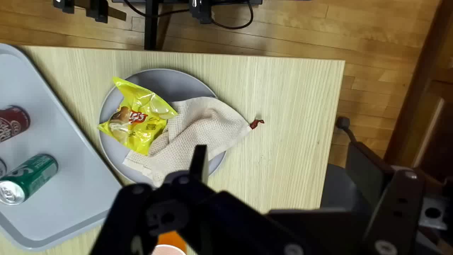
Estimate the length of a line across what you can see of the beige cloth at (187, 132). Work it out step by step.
True span ~ 25.1 cm
Endpoints: (131, 167), (230, 107)
Apparent span = sqrt((230 - 131)**2 + (167 - 107)**2) = 116 px
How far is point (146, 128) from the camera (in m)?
0.494
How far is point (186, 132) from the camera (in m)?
0.486
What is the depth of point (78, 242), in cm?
62.9
